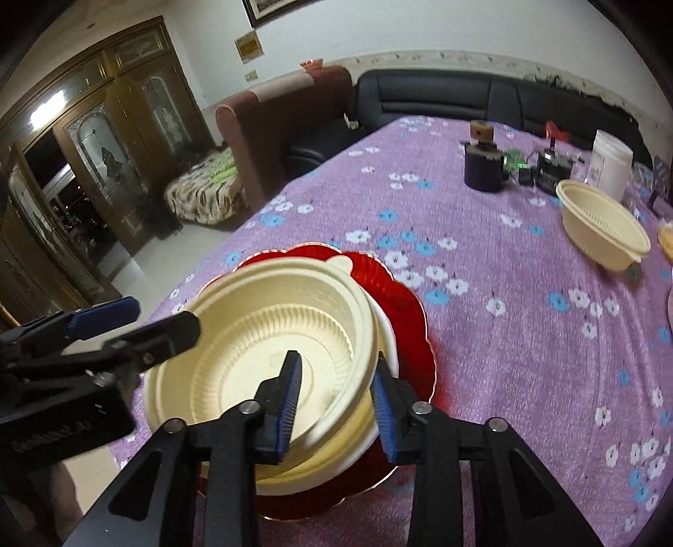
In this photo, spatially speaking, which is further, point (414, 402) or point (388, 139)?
point (388, 139)

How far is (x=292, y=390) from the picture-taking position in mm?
93

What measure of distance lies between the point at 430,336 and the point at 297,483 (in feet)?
0.460

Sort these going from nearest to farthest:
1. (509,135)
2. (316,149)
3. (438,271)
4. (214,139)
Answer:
(438,271) < (509,135) < (316,149) < (214,139)

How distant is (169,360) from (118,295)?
2609mm

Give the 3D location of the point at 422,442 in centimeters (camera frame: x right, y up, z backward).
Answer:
(2.7, -4.4, -6.3)

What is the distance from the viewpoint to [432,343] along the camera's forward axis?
18.1 cm

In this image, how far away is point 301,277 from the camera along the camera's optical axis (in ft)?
0.532

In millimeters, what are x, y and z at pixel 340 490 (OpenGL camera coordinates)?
(4, -95, -97)

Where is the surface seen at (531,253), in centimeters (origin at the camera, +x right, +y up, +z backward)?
(20.6, 3.8, -20.7)

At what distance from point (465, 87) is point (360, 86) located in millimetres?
636

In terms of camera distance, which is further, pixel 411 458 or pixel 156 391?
pixel 156 391

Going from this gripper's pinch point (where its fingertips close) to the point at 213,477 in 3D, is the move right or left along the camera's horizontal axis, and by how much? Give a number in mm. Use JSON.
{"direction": "left", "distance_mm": 31}

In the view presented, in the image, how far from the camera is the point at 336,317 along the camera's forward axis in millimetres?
153

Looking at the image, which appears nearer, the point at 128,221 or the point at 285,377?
the point at 285,377

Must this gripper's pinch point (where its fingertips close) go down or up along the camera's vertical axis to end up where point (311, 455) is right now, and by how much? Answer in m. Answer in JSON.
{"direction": "down", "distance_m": 0.029}

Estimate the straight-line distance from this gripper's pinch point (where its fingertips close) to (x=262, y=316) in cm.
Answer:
7.1

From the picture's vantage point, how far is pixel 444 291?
0.684ft

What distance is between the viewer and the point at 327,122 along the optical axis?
4.464 ft

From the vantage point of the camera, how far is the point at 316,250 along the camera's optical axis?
20.9 cm

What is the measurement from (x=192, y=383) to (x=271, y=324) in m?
0.071

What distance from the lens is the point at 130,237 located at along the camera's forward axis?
7.223 ft

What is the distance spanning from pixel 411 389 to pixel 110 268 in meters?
3.496

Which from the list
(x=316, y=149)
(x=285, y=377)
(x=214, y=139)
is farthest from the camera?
(x=214, y=139)

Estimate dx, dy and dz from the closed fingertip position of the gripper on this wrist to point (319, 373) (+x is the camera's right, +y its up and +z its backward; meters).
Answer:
(-0.009, -0.013, -0.021)

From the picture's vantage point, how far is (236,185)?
1.420 meters

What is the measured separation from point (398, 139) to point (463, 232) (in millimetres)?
306
